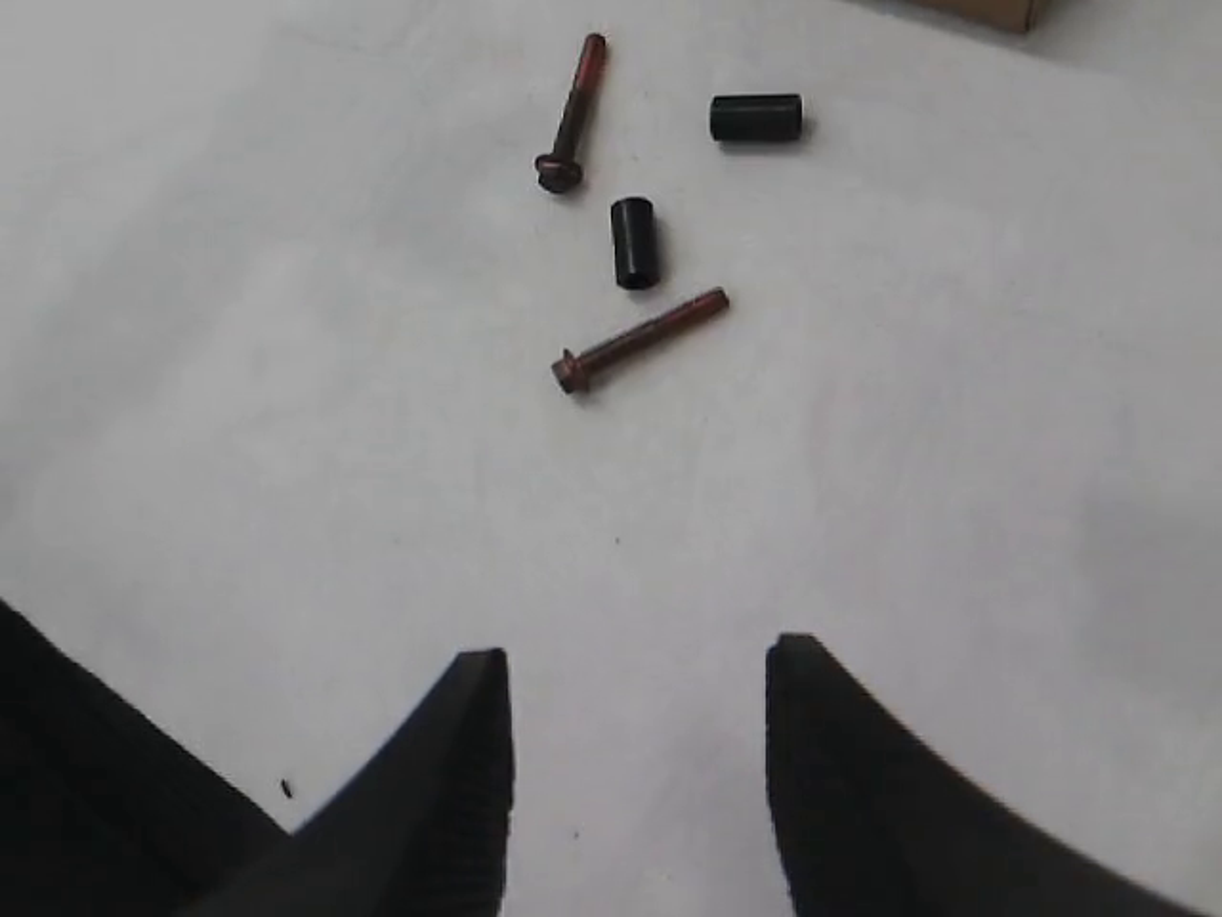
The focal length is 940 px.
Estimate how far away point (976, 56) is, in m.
0.34
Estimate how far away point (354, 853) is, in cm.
7.5
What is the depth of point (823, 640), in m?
0.32
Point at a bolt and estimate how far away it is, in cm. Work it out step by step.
Pixel: (569, 371)
Opposite edges: (557, 381), (715, 288)
Size in pixels = √((715 - 557)² + (381 - 288)²) = 183 px
True size ≈ 6.8 cm
Depth = focal length · true size / size in pixels = 940 · 6.8 / 183 = 34.9 cm
